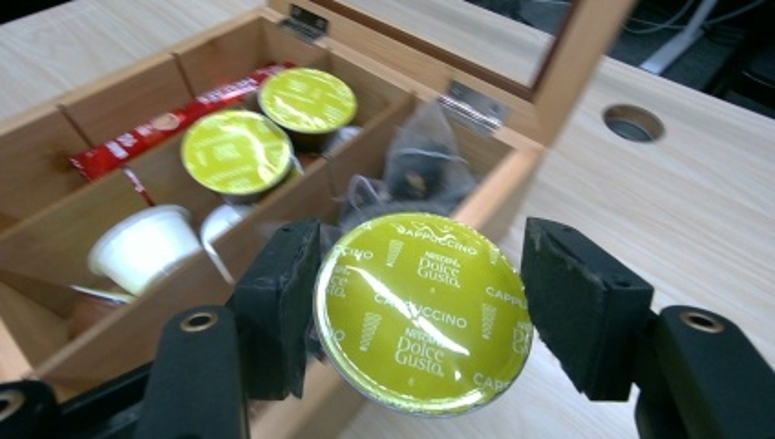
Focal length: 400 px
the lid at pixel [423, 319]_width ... 51 mm.
